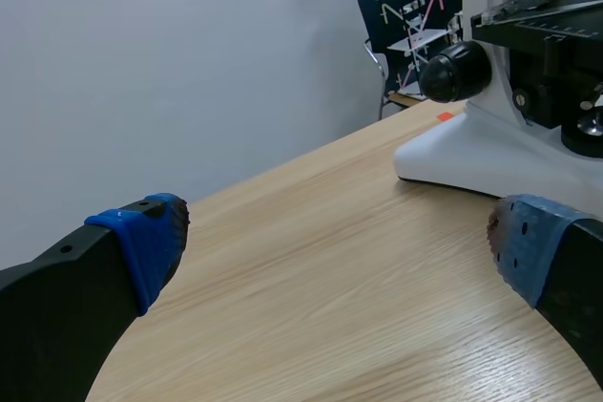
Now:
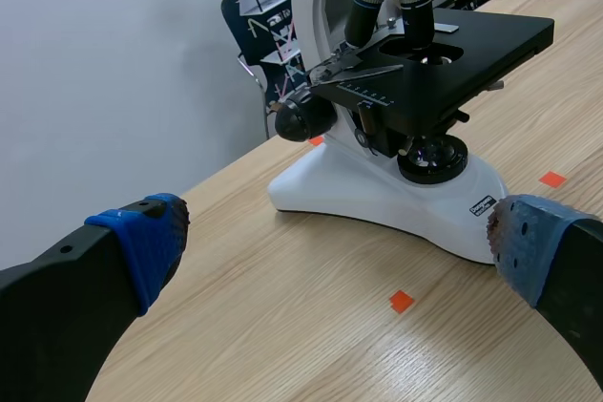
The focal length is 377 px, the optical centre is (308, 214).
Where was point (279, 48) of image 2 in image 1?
[410, 35]
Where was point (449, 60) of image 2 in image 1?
out of view
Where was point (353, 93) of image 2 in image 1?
[538, 29]
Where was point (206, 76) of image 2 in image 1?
[329, 61]
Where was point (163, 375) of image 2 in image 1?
[265, 313]
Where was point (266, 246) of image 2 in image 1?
[383, 212]
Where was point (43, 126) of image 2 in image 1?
[181, 90]
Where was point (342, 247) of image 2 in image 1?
[470, 223]
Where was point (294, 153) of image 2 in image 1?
[422, 128]
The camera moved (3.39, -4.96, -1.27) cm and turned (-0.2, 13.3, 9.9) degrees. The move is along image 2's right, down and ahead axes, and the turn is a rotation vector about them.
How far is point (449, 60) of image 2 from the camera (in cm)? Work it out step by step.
In image 1: out of view, so can't triangulate
Estimated depth ≈ 28.3 cm
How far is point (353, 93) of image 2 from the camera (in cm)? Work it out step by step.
In image 1: (538, 29)
Lens distortion: small
With the camera's turn undone = (538, 29) rotated by (0.2, -13.3, -9.9) degrees = (401, 18)
Parallax in y = 18 - 93 = -75 px
Pixels from centre = 18 - 214 = -196 px
Depth = (focal length * move down - pixels from centre * move ahead) / parallax = (377 * (-4.96) - (-196) * (-1.27)) / (-75) = (-1869.92 - 248.92) / (-75) = -2118.84 / (-75) = 28.3 cm
